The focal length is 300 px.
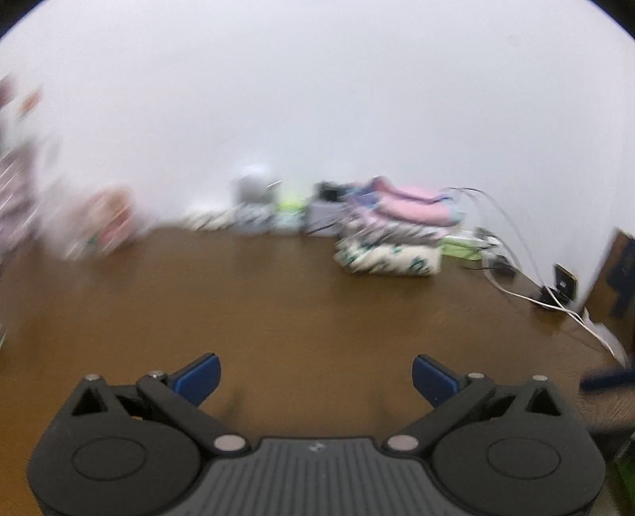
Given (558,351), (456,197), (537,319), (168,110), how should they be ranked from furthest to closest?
1. (456,197)
2. (168,110)
3. (537,319)
4. (558,351)

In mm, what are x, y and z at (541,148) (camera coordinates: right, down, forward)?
(644, -390, 594)

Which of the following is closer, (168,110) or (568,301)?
(568,301)

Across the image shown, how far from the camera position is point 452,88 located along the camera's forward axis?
0.531 metres

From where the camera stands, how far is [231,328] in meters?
0.293

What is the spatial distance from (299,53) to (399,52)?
0.727ft

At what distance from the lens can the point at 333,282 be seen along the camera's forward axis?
1.319ft

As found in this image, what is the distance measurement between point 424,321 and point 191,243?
39.8 centimetres

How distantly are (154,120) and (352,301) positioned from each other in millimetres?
590

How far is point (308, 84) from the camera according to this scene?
524mm

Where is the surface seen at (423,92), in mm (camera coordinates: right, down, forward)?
(241, -439, 538)

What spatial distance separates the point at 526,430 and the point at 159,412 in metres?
0.101

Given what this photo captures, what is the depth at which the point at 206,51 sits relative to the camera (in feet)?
1.498

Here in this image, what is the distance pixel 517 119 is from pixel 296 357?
2.648 feet

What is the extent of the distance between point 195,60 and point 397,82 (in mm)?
451

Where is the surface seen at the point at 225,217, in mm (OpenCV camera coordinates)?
(-198, -143, 601)

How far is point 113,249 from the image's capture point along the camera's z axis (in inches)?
17.10

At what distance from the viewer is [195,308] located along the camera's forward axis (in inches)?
12.45

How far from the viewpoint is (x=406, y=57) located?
49.5 cm

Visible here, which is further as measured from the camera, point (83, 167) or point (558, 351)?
point (83, 167)

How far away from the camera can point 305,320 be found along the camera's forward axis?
0.318 metres

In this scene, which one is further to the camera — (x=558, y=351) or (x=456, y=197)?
(x=456, y=197)

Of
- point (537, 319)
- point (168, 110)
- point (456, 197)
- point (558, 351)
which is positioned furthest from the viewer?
point (456, 197)
